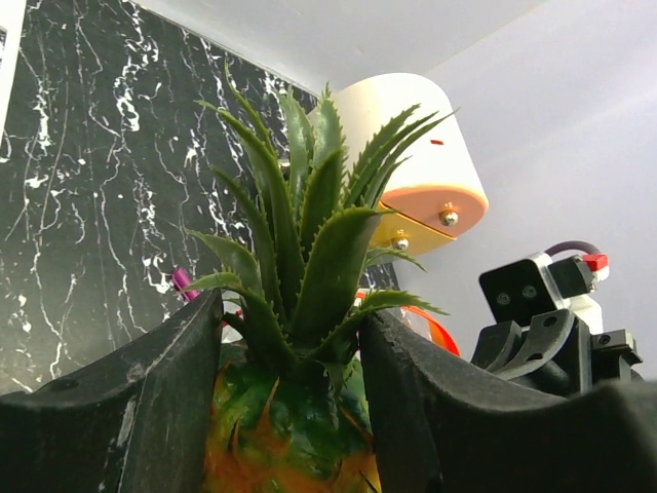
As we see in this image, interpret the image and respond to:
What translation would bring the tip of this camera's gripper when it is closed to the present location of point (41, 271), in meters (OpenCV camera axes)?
(-0.228, 0.001, 0.206)

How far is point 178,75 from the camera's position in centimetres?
58.1

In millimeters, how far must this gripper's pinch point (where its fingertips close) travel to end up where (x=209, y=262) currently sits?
381

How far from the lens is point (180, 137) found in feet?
1.780

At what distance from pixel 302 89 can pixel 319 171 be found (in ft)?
2.559

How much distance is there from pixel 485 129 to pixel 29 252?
30.32 inches

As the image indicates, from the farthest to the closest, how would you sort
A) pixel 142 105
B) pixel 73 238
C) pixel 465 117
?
pixel 465 117, pixel 142 105, pixel 73 238

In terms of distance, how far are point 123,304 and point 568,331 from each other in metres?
0.359

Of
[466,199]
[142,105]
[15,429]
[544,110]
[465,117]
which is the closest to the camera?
[15,429]

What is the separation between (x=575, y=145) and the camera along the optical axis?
76.1 centimetres

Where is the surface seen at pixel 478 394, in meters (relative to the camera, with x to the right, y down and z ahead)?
(0.024, 0.024, 0.072)

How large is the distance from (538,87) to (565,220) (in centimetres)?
24.0

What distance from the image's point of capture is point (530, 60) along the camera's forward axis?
817mm

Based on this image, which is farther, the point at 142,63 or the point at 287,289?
the point at 142,63

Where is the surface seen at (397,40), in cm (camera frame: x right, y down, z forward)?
(12.4, -37.3, 81.5)

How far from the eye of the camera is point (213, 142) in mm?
589

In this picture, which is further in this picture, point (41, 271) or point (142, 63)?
point (142, 63)

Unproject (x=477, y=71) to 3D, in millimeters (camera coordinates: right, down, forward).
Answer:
(284, -335, 871)

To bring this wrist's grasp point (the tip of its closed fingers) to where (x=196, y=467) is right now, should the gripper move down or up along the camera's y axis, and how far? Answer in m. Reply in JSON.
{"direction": "down", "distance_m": 0.033}

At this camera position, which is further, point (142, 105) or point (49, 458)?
point (142, 105)

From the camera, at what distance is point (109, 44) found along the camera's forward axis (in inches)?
19.81

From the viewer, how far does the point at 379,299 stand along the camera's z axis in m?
0.133

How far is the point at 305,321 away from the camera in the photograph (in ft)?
0.409

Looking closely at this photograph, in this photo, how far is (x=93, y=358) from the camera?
0.365 metres

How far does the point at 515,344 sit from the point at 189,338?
0.205 metres

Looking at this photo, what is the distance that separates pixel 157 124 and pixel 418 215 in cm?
33.6

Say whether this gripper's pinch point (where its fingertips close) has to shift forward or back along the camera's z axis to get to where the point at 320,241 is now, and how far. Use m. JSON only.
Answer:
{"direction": "back", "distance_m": 0.033}
